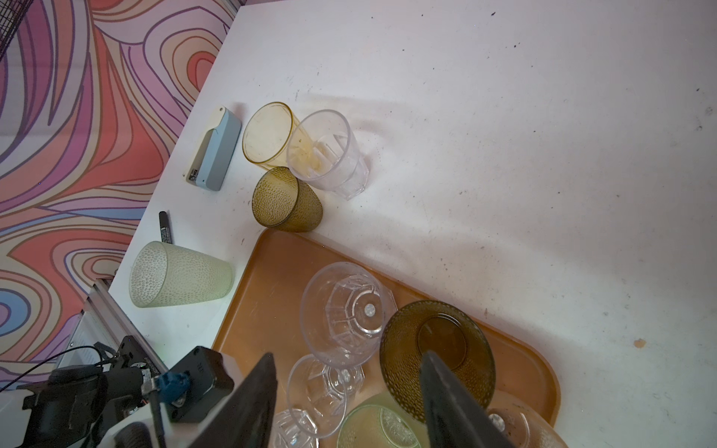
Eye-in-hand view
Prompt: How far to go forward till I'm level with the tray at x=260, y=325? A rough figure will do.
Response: about 0.20 m

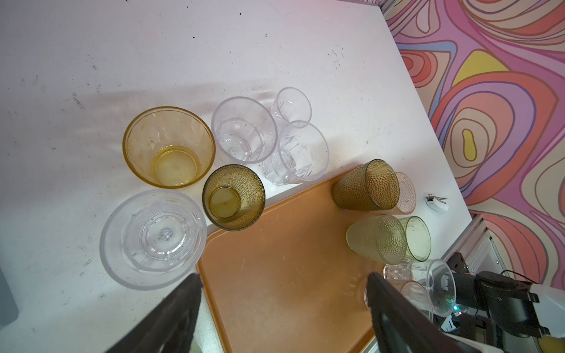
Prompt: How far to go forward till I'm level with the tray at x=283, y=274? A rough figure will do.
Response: about 0.15 m

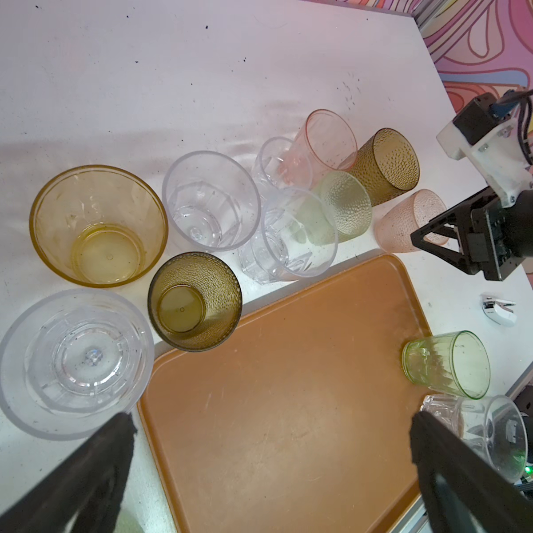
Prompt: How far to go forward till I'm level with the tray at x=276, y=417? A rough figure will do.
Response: about 0.15 m

